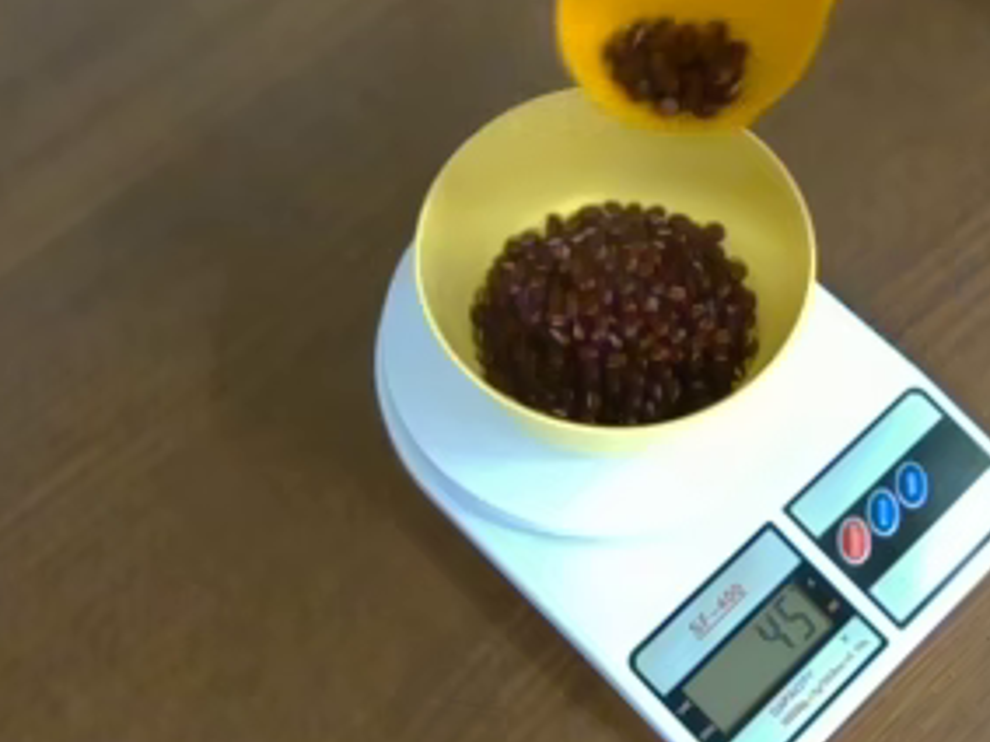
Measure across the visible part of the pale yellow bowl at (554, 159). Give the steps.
Actual size ≈ 12.0 cm
Opposite edges: (416, 232), (797, 323)
Size in the image = √((797 − 416)² + (323 − 232)²) = 392 px
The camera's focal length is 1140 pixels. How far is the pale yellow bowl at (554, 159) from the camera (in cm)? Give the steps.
Distance = focal length × actual size ÷ size in the image = 1140 × 12.0 ÷ 392 = 34.9 cm
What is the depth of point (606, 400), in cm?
36.4
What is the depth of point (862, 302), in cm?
43.3
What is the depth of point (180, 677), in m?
0.383
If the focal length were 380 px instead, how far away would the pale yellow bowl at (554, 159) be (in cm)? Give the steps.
Distance = focal length × actual size ÷ size in the image = 380 × 12.0 ÷ 392 = 11.6 cm
